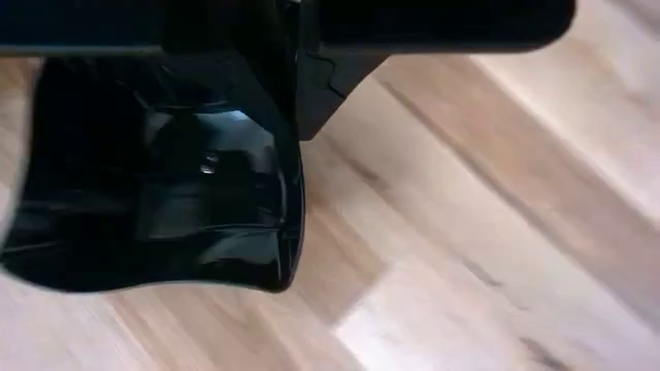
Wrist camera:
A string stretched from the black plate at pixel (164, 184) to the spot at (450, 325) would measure 0.134m.
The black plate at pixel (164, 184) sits 0.145m from the camera.
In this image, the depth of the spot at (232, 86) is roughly 0.068m.
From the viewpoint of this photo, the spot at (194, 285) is 0.132m away.
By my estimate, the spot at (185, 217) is 0.141m from the camera.
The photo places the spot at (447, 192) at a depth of 0.151m.
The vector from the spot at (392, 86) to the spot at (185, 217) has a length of 0.114m.
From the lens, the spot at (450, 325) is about 0.136m away.
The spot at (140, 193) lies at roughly 0.144m from the camera.
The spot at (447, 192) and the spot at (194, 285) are 0.115m apart.
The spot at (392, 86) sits 0.163m from the camera.
